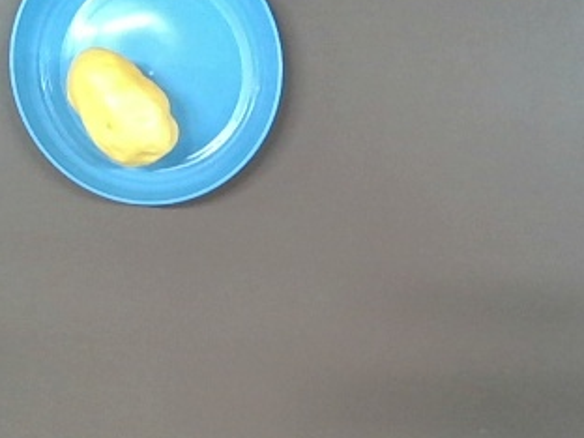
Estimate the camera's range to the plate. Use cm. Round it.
54 cm
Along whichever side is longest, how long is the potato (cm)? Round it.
9 cm
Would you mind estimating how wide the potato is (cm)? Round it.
6 cm
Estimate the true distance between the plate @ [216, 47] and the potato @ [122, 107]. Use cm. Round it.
9 cm
